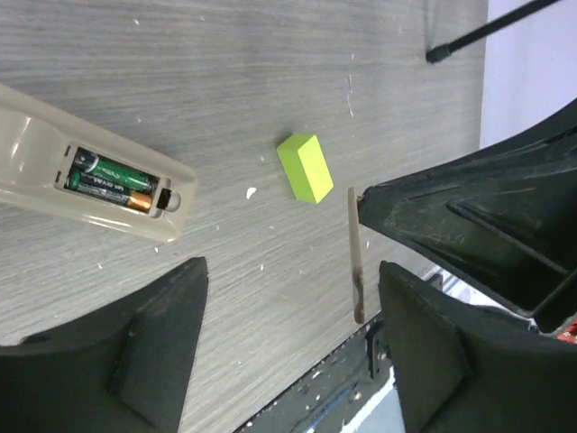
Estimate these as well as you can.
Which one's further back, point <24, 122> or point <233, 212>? point <233, 212>
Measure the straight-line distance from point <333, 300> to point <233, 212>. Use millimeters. 167mm
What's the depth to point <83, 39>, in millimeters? 198mm
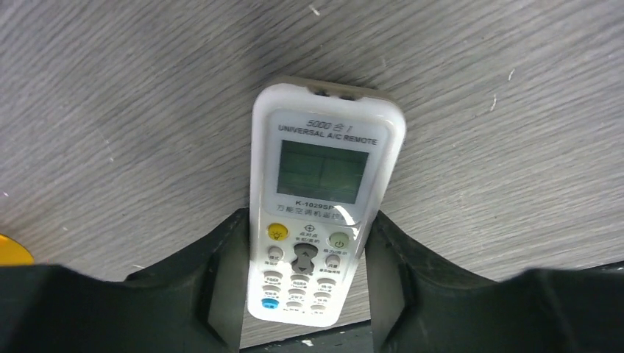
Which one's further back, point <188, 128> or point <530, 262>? point <530, 262>
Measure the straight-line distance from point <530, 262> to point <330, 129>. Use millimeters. 140mm
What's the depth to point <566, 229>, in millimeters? 149mm
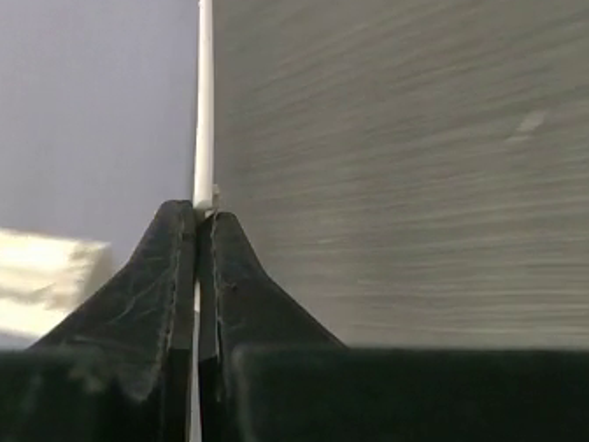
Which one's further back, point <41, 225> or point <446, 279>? point <41, 225>
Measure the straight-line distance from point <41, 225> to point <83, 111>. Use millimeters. 135mm
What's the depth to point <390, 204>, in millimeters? 507mm
